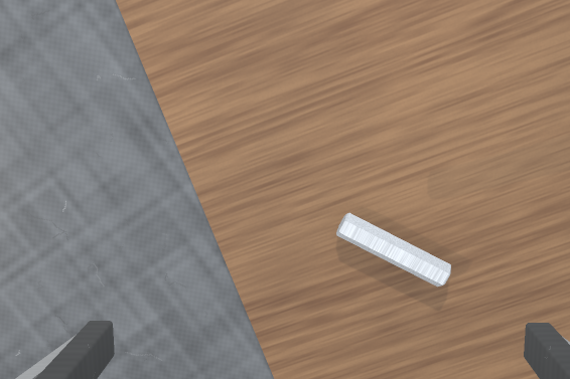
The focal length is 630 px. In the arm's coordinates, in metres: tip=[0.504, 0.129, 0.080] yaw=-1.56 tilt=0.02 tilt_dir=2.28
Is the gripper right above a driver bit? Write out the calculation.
Driver bit: at (394, 249)
Where the gripper would land: (322, 246)
Gap right in the image ≈ 0.025 m
Gap up in the image ≈ 0.002 m
Image right, in the arm's axes = (cos(yaw), sin(yaw)) = (cos(-1.56), sin(-1.56)) = (0.011, -1.000)
Image up, in the arm's axes = (-sin(yaw), cos(yaw)) = (1.000, 0.011)
Move = gap right · image right + gap up · image up = 0.025 · (0.011, -1.000) + 0.002 · (1.000, 0.011) = (0.002, -0.025) m
New position = tip + move = (0.504, 0.129) + (0.002, -0.025) = (0.506, 0.104) m
Length of the move = √(0.002² + (-0.025)²) = 0.025 m
Lined up (within 0.02 m)? 0.025 ≥ 0.02, so no
